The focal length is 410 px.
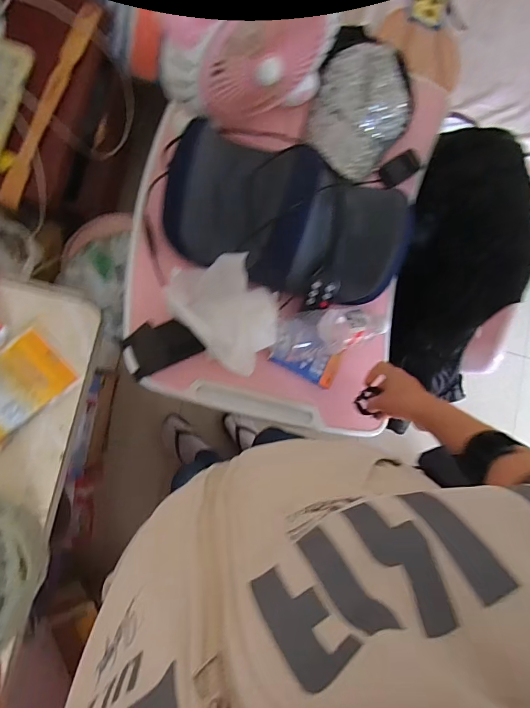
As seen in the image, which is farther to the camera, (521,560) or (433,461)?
(433,461)

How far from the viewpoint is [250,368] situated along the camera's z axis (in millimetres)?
598

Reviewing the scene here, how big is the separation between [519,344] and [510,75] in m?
0.873

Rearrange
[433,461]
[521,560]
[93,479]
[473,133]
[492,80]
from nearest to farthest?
[521,560], [433,461], [473,133], [492,80], [93,479]

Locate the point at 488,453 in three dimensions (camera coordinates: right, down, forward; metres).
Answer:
(0.227, 0.102, 0.417)

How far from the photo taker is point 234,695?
151mm

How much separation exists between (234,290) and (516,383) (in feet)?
4.262

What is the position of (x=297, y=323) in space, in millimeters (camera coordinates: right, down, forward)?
(52, -47, 645)

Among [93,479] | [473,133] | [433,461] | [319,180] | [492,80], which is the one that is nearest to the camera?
[433,461]

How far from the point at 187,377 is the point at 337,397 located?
0.867ft

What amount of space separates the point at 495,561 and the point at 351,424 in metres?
0.565

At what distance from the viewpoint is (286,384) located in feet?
2.367

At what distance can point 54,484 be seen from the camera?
2.074 ft

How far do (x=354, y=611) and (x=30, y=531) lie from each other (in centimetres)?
30.0

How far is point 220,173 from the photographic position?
55.7 centimetres

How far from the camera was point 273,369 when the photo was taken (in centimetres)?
71.6

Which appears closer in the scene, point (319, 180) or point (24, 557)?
point (24, 557)

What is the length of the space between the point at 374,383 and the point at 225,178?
36.7cm

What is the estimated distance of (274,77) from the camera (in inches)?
22.25

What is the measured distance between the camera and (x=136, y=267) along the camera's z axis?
0.630 meters

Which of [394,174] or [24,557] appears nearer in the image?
[24,557]

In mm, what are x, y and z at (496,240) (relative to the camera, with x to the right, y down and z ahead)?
(361, -176, 637)

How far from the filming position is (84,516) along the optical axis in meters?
1.133
